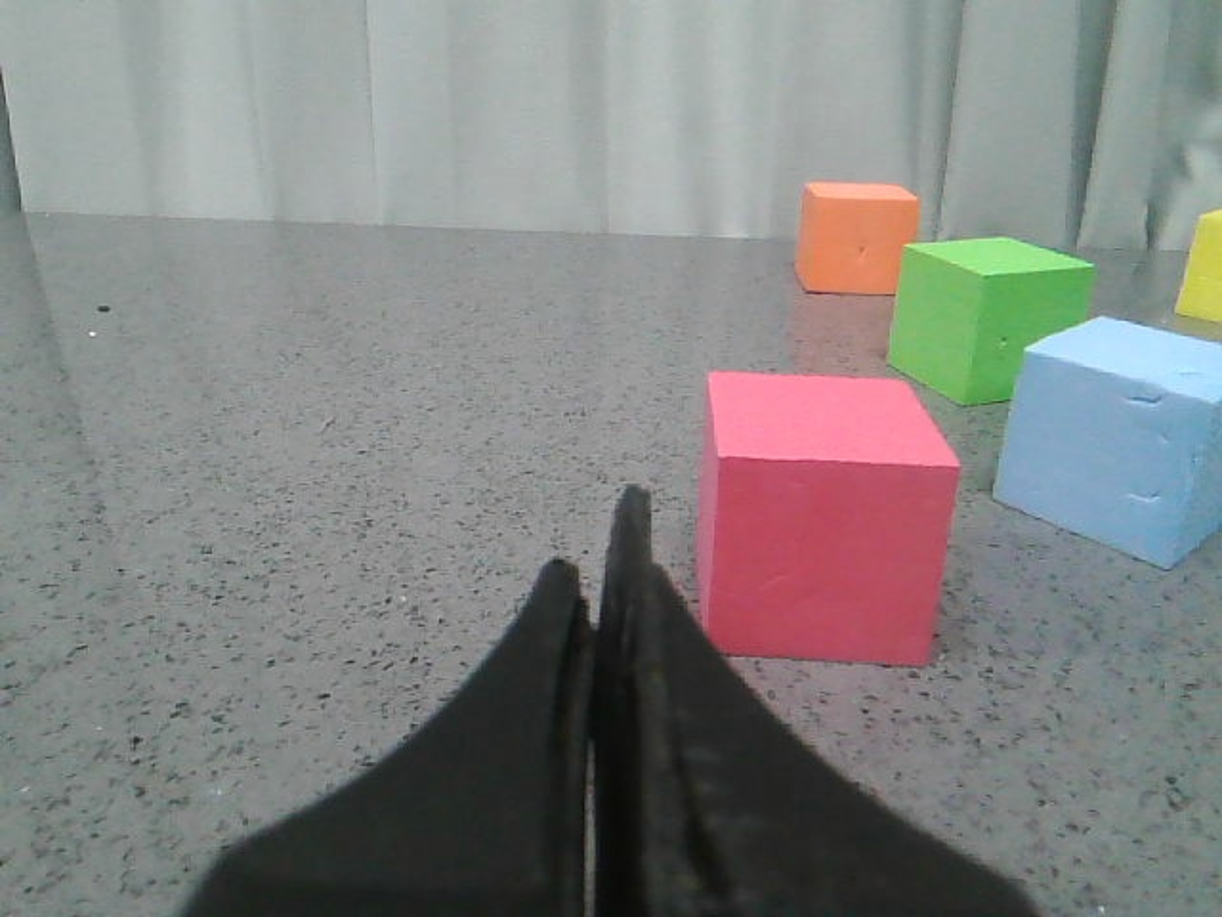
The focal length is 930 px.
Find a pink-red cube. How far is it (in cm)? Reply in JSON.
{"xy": [829, 476], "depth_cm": 23.4}
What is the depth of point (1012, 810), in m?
0.209
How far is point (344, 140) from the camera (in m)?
0.733
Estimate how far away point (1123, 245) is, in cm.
74.3
